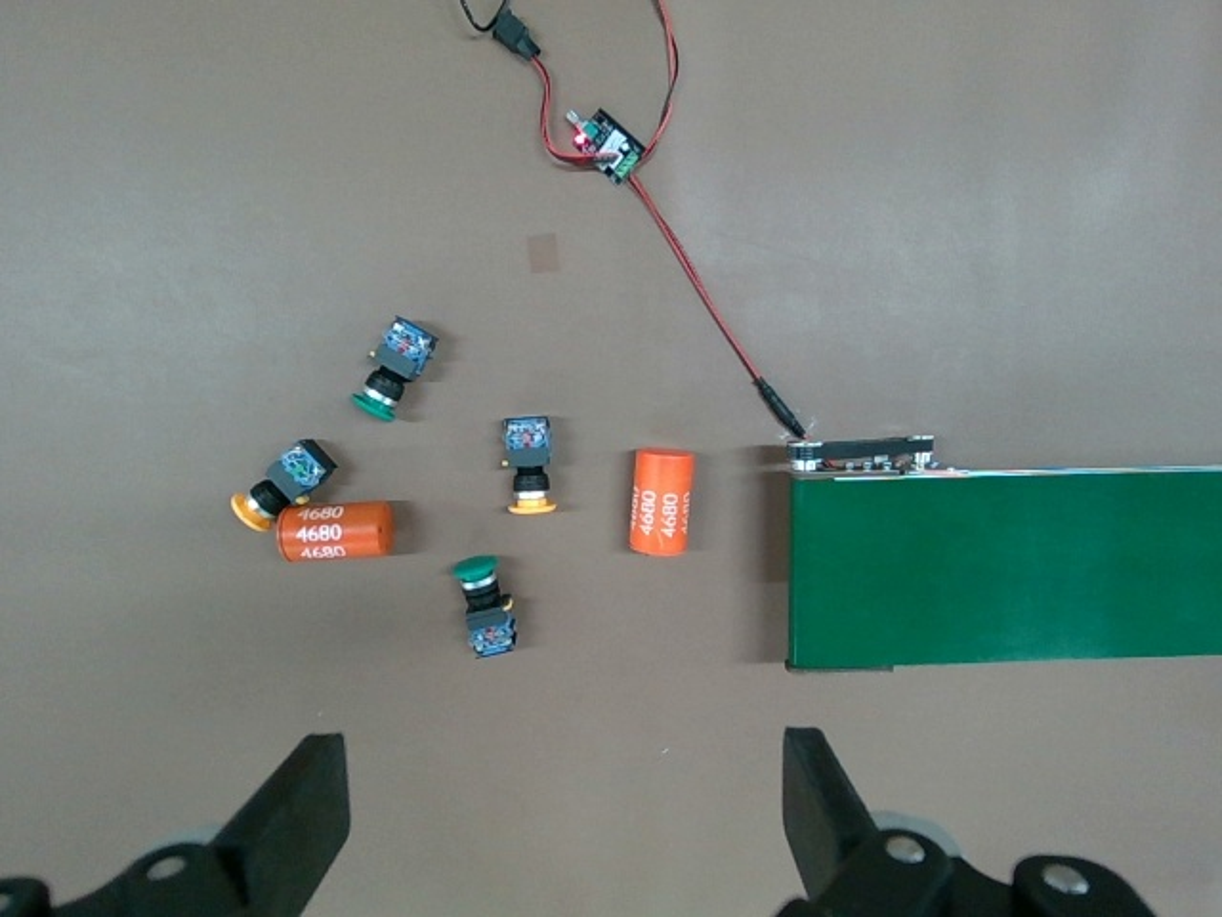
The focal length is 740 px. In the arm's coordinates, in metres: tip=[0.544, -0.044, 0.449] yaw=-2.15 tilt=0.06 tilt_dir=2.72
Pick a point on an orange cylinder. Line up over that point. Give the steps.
Orange cylinder: pixel (663, 476)
Going straight down, the gripper lands at: (600, 461)
Error right in the image ≈ 0.049 m
Error up in the image ≈ -0.006 m
Image right, in the arm's axes = (cos(yaw), sin(yaw)) = (cos(-2.15), sin(-2.15)) = (-0.547, -0.837)
Image up, in the arm's axes = (-sin(yaw), cos(yaw)) = (0.837, -0.547)
Move = error right × image right + error up × image up = 0.049 × (-0.547, -0.837) + (-0.006) × (0.837, -0.547) = (-0.032, -0.038) m
Target = tip + move = (0.544, -0.044) + (-0.032, -0.038) = (0.512, -0.082) m
Distance to move = √((-0.032)² + (-0.038)²) = 0.050 m
Lined up before moving (within 0.02 m)? 0.050 ≥ 0.02, so no
